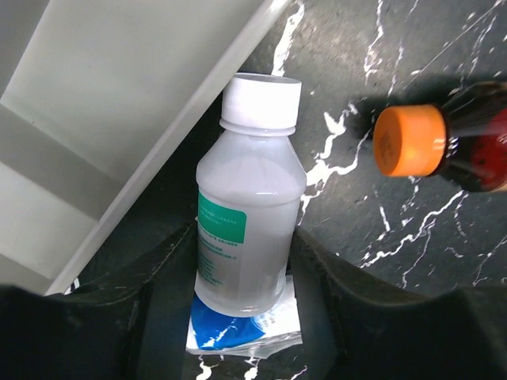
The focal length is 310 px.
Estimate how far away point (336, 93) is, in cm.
14.0
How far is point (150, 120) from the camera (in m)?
0.140
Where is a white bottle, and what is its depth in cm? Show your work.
Position in the image: (250, 173)
Edges: (198, 194), (300, 195)
Size in the image = √((300 - 198)² + (195 - 194)²) = 102 px
Physical size ≈ 4.0 cm
Distance from the camera = focal length · physical size / size in the image = 310 · 4.0 / 102 = 12.2 cm
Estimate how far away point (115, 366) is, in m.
0.063
